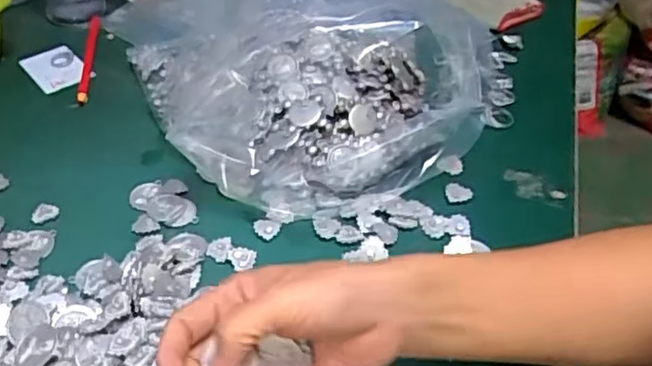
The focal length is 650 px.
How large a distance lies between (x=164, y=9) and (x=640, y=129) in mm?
1475

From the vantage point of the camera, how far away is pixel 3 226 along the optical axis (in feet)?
1.549

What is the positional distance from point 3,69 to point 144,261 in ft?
1.114

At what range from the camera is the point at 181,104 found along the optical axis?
56.0 centimetres

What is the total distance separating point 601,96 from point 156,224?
61.46 inches

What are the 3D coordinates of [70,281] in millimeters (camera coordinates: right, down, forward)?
(-178, 68, 438)

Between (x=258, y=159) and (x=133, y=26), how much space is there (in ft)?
1.002

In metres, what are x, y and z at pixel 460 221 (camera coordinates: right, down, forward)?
(0.096, 0.027, 0.495)

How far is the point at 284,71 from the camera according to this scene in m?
0.529

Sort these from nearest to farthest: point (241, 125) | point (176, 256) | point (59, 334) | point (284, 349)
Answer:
point (284, 349)
point (59, 334)
point (176, 256)
point (241, 125)

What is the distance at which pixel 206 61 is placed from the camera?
58.8 centimetres

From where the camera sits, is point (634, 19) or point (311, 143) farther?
point (634, 19)

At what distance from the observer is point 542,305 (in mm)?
360

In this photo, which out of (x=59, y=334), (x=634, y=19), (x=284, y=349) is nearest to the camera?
(x=284, y=349)

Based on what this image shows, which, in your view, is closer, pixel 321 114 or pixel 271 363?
pixel 271 363

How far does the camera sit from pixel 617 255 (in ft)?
1.243

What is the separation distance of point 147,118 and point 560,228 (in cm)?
35.9

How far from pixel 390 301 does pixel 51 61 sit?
1.577ft

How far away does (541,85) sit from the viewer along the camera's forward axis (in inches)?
25.13

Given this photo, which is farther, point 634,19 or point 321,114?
point 634,19

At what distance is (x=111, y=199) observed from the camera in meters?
0.506

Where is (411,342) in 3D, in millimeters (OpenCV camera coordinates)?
(41, 80, 342)

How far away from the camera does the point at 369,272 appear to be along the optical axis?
0.332 meters
